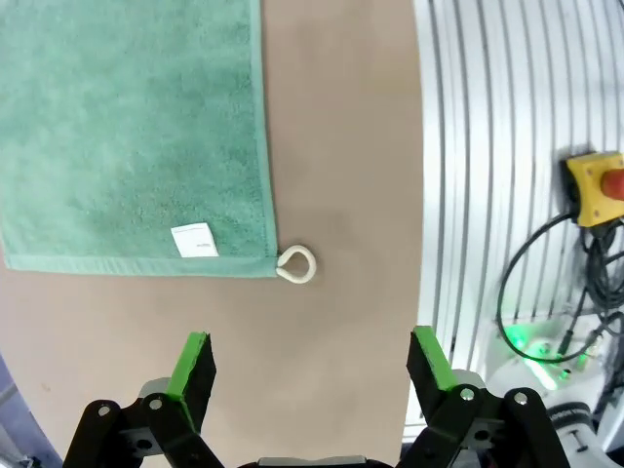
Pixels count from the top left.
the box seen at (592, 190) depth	0.303 m
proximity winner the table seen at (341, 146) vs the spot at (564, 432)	the table seen at (341, 146)
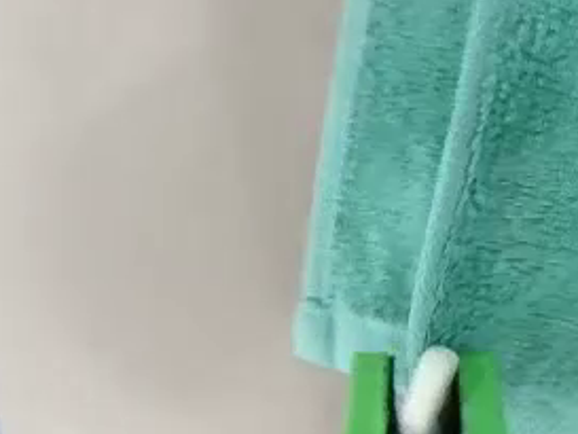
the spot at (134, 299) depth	0.235 m
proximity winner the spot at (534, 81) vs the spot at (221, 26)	the spot at (534, 81)
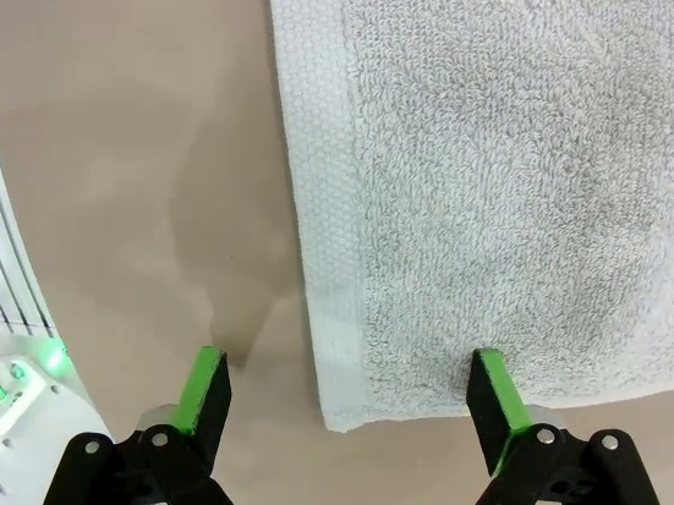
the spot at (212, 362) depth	0.121 m
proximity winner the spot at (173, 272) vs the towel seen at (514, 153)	the towel seen at (514, 153)
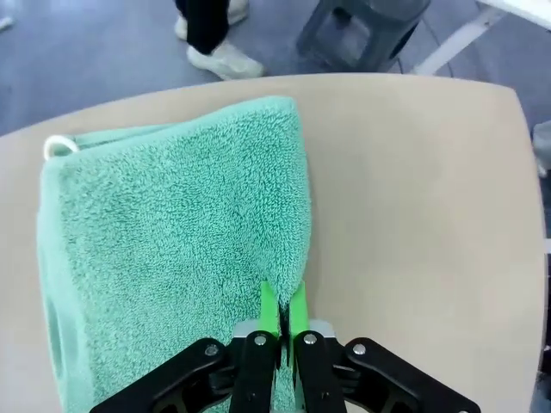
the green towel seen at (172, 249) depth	0.153 m
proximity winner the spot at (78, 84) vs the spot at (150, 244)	the spot at (150, 244)
